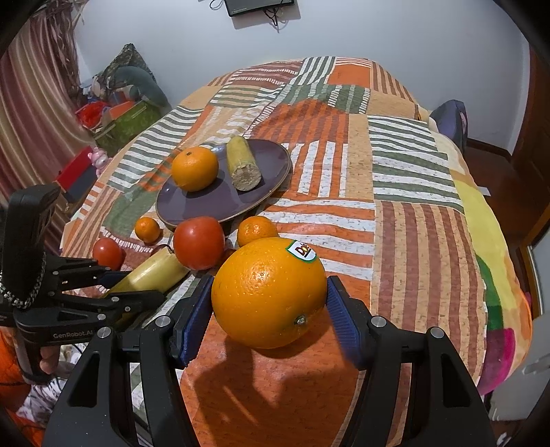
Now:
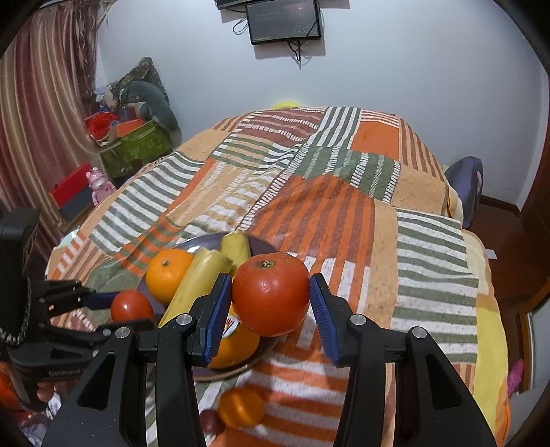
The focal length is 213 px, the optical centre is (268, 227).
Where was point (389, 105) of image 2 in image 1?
[367, 57]
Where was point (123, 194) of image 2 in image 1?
[135, 143]
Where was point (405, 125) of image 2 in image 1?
[377, 65]
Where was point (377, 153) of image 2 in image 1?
[350, 83]
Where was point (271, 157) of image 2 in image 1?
[260, 98]
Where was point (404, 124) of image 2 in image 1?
[375, 65]
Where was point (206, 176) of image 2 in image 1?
[207, 118]
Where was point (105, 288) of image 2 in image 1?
[129, 209]
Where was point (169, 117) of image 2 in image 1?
[158, 94]
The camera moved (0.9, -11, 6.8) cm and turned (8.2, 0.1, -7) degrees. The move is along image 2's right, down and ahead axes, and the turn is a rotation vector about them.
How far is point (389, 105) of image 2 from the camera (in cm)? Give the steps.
Match in image 1: (367, 57)
Lens distortion: too large to triangulate
Depth by eye ≈ 93.7 cm
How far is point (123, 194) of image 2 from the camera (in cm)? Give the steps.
Match in image 1: (135, 143)
Lens distortion: too large to triangulate
Depth by eye ≈ 37.1 cm
